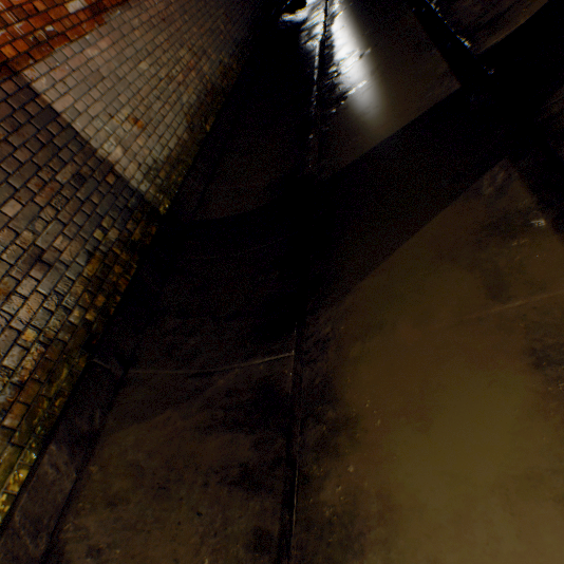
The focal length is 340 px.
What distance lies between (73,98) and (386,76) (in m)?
3.44

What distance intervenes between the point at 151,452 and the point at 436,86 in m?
3.97

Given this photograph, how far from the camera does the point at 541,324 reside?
58.0 inches

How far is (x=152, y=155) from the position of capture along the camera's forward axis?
3.95 metres

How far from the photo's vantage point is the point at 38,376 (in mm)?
2234

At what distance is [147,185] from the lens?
146 inches

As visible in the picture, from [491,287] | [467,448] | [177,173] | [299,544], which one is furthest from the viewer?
[177,173]

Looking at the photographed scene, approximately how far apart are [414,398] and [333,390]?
0.47 m

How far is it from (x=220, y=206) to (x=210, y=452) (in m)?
2.75

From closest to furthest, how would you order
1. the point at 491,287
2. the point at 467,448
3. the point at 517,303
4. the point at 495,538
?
1. the point at 495,538
2. the point at 467,448
3. the point at 517,303
4. the point at 491,287

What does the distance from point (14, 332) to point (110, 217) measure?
133cm

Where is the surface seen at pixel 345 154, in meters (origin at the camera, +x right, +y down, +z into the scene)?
(0.68, -1.32, 3.64)

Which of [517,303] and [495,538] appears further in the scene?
[517,303]

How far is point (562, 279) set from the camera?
1.54m

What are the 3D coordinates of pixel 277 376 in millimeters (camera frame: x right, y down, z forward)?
(-28, 596, 2069)

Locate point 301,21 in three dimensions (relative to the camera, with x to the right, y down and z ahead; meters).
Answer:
(0.54, -6.95, 9.56)

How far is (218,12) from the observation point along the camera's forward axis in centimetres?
703

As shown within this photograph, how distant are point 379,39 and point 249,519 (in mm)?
6216

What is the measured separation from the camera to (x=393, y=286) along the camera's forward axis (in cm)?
213

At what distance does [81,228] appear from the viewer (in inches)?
114

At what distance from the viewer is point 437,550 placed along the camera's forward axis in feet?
3.92

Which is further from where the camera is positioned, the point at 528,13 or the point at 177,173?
the point at 177,173

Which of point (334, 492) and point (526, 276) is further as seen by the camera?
point (526, 276)
